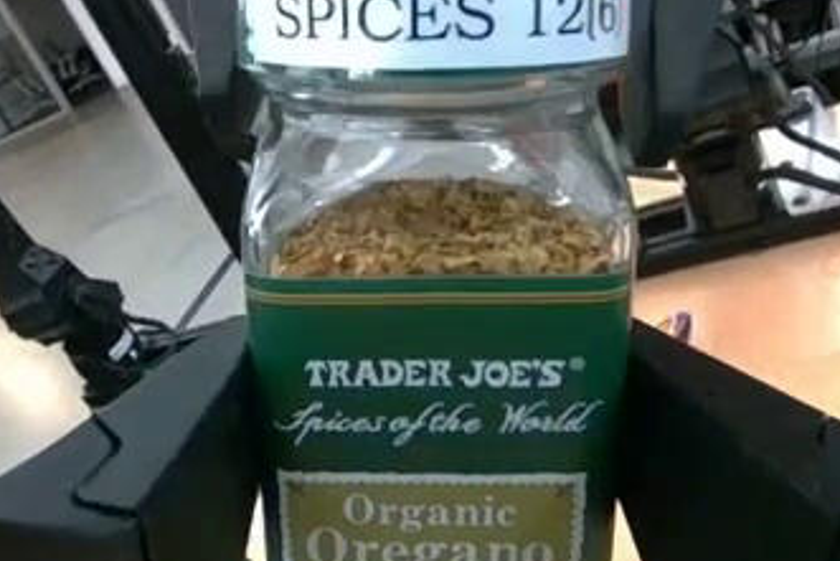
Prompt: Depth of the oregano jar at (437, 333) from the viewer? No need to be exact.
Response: That's 0.08 m.

